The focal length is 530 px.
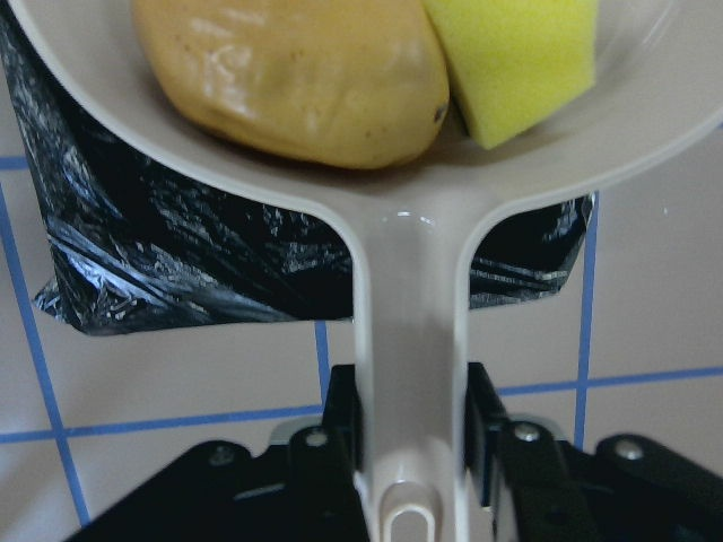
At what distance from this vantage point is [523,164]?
0.174m

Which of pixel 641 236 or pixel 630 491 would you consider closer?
pixel 630 491

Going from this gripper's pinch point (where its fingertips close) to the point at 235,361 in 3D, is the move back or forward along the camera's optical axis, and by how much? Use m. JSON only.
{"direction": "forward", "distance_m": 0.297}

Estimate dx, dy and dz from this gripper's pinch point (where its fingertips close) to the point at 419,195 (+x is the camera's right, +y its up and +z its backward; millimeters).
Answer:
(3, 61, 0)

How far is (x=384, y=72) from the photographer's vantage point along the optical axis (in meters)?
0.155

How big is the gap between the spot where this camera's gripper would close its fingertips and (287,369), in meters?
0.318

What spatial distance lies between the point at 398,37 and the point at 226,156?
2.44 inches

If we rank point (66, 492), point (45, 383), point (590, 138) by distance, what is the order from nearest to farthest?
point (590, 138), point (45, 383), point (66, 492)

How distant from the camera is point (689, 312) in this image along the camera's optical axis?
48.3 cm

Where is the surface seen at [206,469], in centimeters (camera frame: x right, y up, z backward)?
(-3.1, -3.8, -10.1)

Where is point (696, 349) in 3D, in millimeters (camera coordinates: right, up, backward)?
(306, -75, -495)

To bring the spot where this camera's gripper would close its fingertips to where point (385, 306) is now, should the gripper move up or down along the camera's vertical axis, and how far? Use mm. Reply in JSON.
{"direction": "up", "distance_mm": 28}

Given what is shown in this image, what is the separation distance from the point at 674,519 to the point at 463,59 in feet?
0.452

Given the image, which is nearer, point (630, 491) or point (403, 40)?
point (630, 491)

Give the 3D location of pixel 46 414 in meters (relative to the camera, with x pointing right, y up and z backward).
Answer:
(-0.280, -0.126, -0.455)

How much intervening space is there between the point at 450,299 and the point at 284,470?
64 mm

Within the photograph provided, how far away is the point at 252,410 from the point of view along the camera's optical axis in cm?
47.0

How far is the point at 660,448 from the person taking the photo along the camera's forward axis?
10.7 cm

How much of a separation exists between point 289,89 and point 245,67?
14 mm

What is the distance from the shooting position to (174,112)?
0.169m

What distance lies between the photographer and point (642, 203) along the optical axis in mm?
449

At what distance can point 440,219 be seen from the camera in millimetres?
153

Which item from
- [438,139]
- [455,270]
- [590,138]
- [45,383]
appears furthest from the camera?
[45,383]

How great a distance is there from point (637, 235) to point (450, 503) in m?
0.388

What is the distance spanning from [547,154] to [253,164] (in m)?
0.096

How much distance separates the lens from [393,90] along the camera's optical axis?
15.6 cm

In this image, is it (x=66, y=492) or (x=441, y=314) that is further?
(x=66, y=492)
